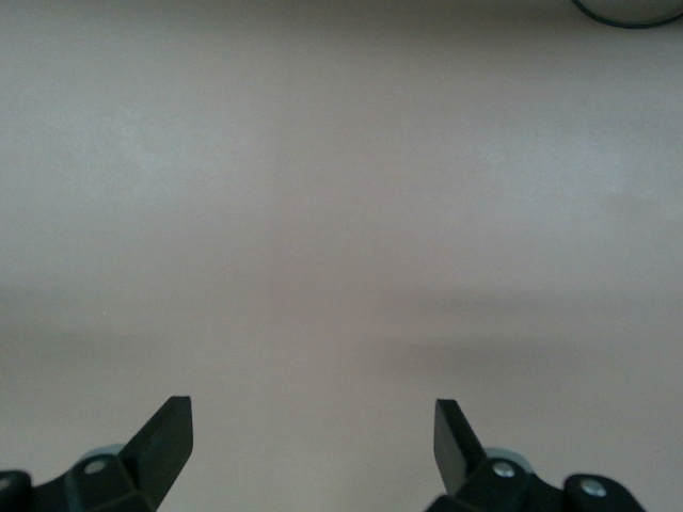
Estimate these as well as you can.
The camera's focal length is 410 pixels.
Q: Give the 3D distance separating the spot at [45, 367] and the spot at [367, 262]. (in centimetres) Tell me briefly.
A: About 46.9 centimetres, straight-line.
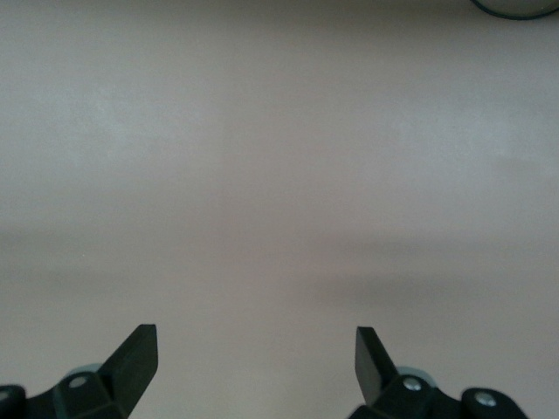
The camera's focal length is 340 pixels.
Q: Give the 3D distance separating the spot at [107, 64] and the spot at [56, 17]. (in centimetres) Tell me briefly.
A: About 9.8 centimetres, straight-line.
